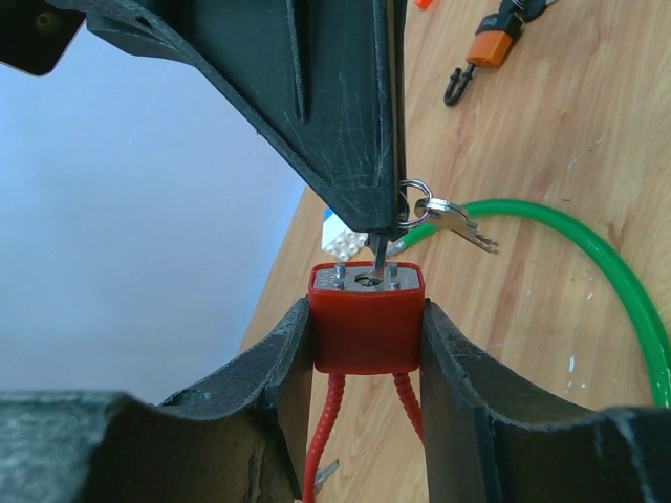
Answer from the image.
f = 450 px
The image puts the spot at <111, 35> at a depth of 6.0 in.
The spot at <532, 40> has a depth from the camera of 14.8 in.
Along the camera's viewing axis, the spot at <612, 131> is 10.5 in out.
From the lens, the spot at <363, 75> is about 4.5 in away.
